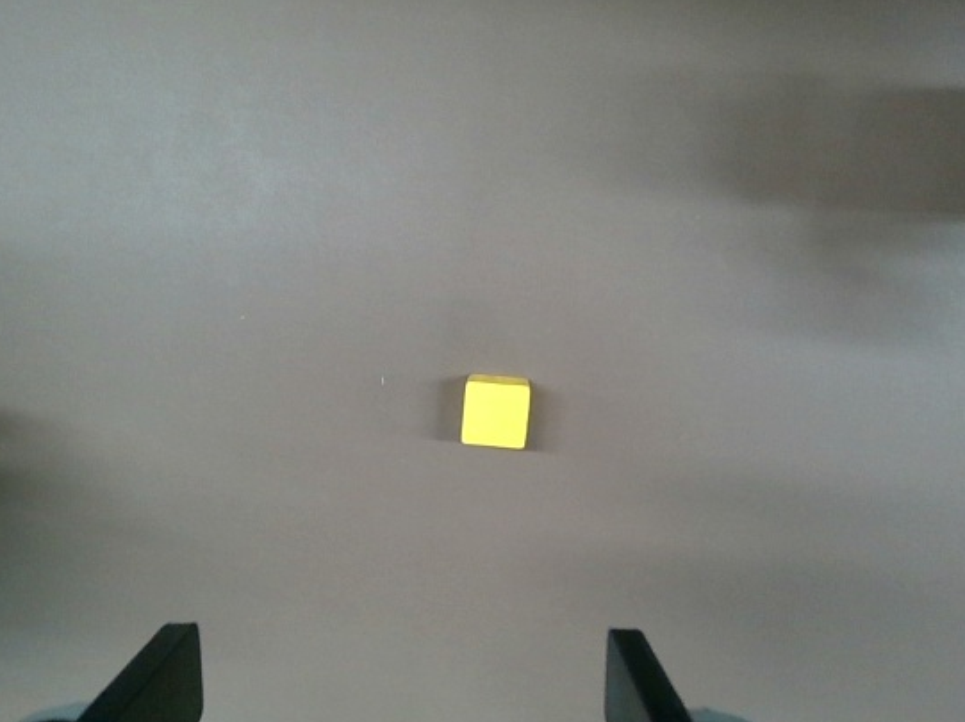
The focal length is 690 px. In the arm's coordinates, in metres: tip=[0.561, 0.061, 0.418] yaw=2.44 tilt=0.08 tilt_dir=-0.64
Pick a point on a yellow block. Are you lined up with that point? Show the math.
Yellow block: at (496, 402)
Where the gripper would land: (477, 413)
Offset right in the picture ≈ 0.016 m
Offset up in the picture ≈ 0.009 m
Picture right, in the arm's axes = (cos(yaw), sin(yaw)) = (cos(2.44), sin(2.44)) = (-0.764, 0.645)
Picture up, in the arm's axes = (-sin(yaw), cos(yaw)) = (-0.645, -0.764)
Move = offset right · picture right + offset up · picture up = 0.016 · (-0.764, 0.645) + 0.009 · (-0.645, -0.764) = (-0.018, 0.003) m
Goal = tip + move = (0.561, 0.061) + (-0.018, 0.003) = (0.543, 0.064) m
Length of the move = √((-0.018)² + 0.003²) = 0.018 m
Lined up (within 0.02 m)? 0.018 < 0.02, so yes
